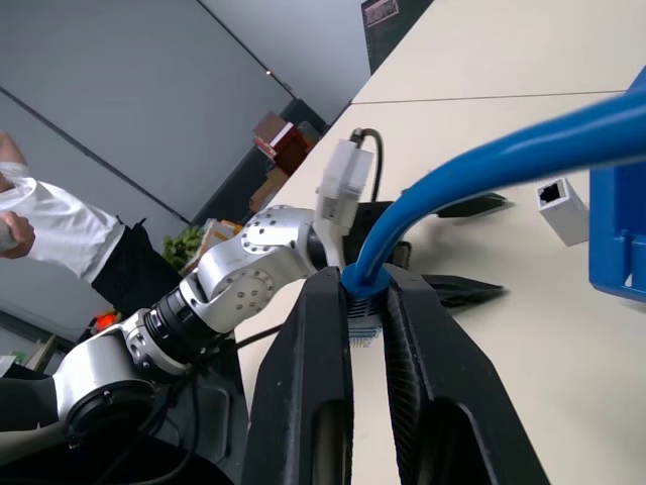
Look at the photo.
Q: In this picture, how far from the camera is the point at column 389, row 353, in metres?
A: approximately 0.078 metres
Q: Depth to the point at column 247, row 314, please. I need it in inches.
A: approximately 12.5 inches
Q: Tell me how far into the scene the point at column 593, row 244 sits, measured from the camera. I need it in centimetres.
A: approximately 17.6 centimetres
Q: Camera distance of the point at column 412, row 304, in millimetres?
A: approximately 75 millimetres
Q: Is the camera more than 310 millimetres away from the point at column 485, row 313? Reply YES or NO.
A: NO
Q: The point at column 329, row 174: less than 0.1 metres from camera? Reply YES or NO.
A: NO
